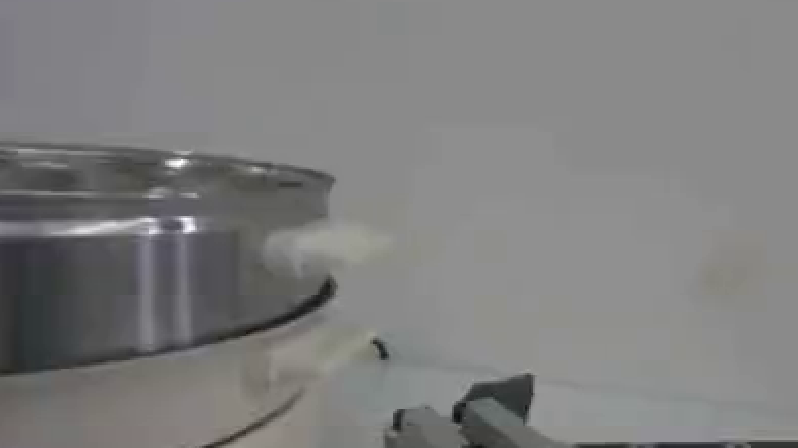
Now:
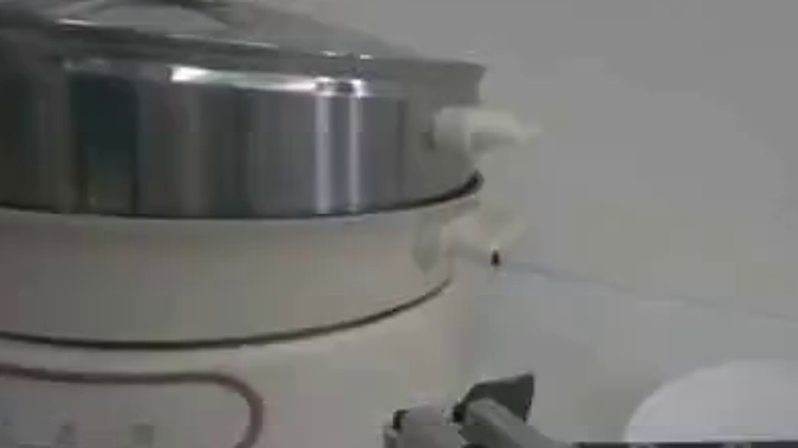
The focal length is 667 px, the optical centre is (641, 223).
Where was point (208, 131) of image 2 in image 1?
[9, 280]
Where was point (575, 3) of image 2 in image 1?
[460, 103]
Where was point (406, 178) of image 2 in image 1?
[241, 307]
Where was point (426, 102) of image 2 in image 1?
[260, 230]
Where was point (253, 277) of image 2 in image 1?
[60, 424]
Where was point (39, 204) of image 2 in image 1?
out of view
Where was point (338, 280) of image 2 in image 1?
[163, 416]
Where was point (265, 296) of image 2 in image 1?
[74, 441]
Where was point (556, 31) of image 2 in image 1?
[443, 130]
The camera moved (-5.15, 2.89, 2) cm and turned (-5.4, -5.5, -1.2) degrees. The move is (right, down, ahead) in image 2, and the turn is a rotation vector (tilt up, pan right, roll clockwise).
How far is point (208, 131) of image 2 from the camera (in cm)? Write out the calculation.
Match in image 1: (9, 280)
Lens distortion: too large to triangulate
Estimated depth: about 26.6 cm
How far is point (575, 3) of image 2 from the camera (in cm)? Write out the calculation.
Match in image 1: (460, 103)
Lens distortion: small
With the camera's turn undone = (460, 103) rotated by (5.4, 5.5, 1.2) degrees = (527, 37)
Parallax in x = 527 - 575 = -48 px
Pixels from centre = 527 - 641 = -114 px
Depth = (focal length * move right - pixels from centre * move ahead) / parallax = (667 * (-5.15) - (-114) * 2) / (-48) = (-3435.05 - (-228)) / (-48) = -3207.05 / (-48) = 66.8 cm
